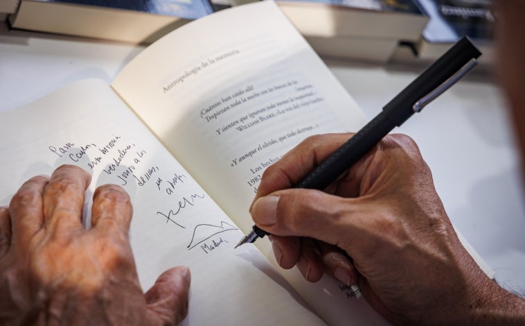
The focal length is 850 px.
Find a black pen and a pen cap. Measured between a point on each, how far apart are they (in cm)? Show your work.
Black pen: at (389, 118), depth ~ 40.2 cm
Pen cap: at (431, 80), depth ~ 39.5 cm
Gap in the image plane ~ 2.5 cm
Depth gap = 40.2 - 39.5 = 0.7 cm
Total distance = sqrt(gap in the image plane**2 + depth gap**2) = sqrt(2.5**2 + 0.7**2) = 2.6 cm
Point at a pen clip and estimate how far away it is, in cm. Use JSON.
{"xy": [444, 86], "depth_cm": 39.5}
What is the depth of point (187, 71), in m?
0.466
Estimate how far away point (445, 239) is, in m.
0.401
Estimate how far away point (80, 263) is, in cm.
36.0
